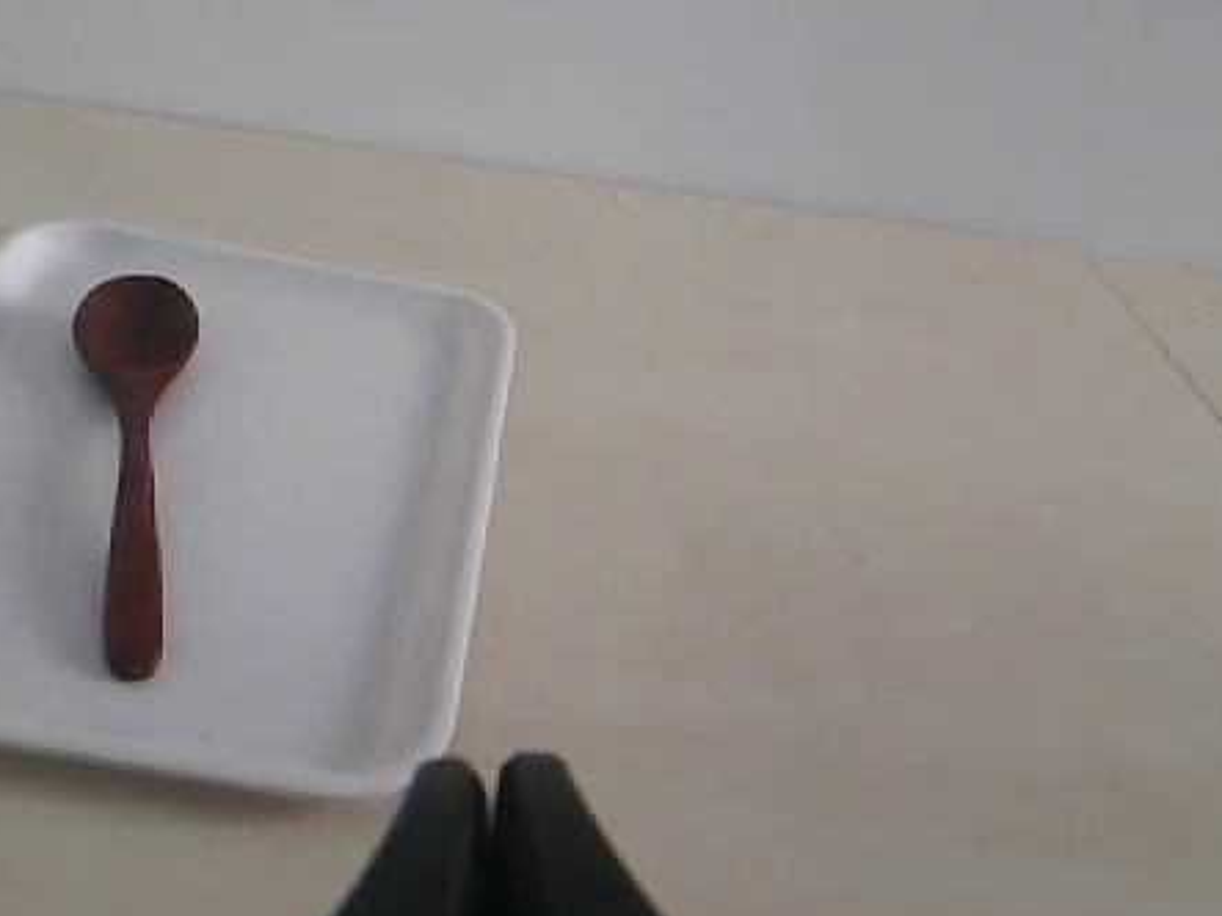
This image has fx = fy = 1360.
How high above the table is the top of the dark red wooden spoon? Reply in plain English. Measured up from the table, the highest point of the dark red wooden spoon is at 15 millimeters.
